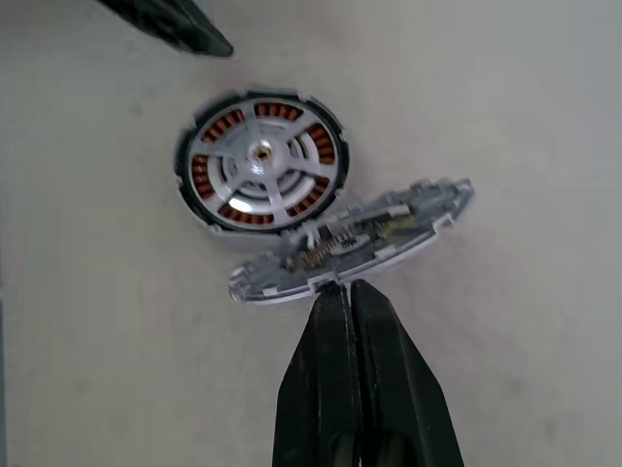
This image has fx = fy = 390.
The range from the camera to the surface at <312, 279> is 12 cm.
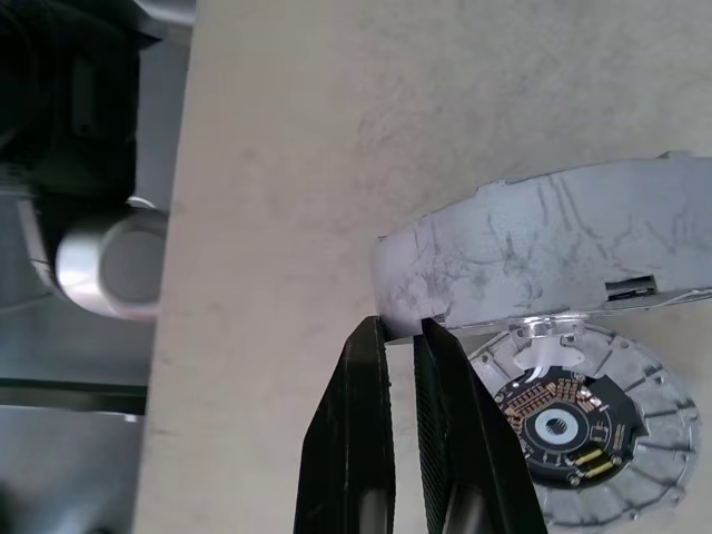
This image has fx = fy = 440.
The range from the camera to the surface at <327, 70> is 20 cm.
